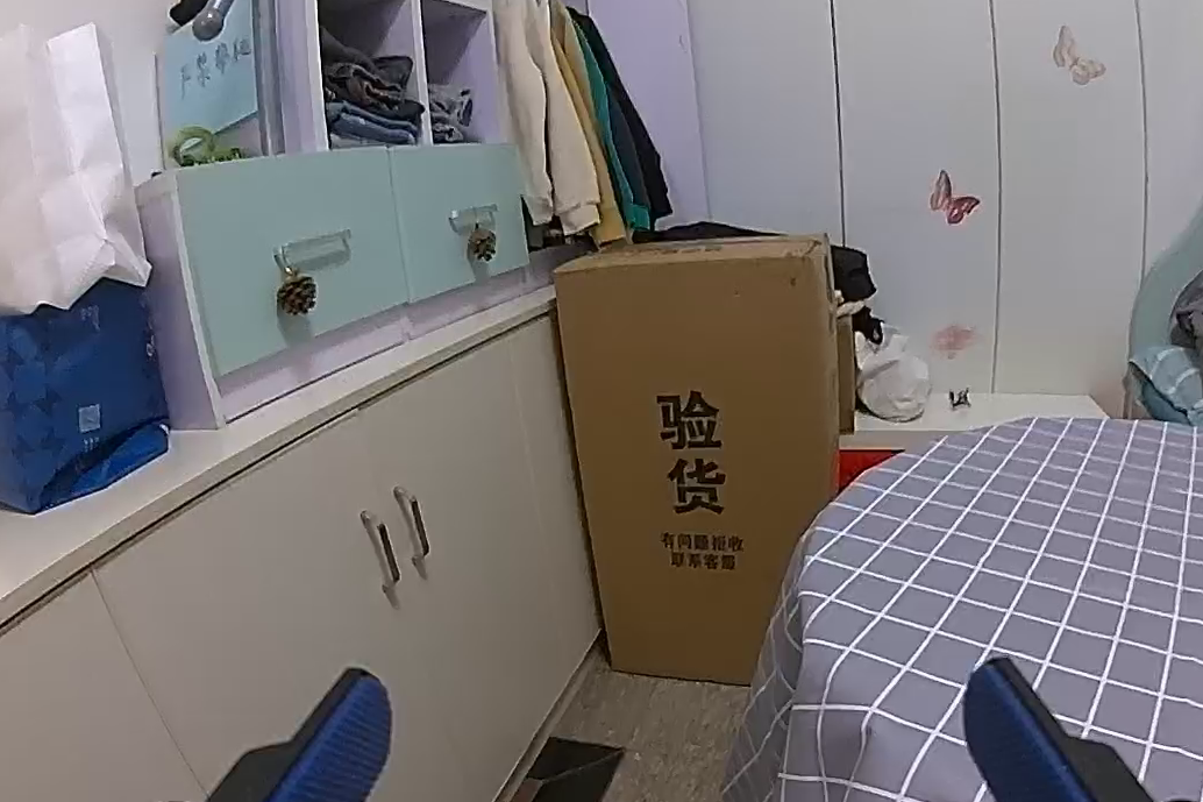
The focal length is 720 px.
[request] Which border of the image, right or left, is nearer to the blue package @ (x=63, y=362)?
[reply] Left
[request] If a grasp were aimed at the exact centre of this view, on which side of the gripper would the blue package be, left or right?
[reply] Left
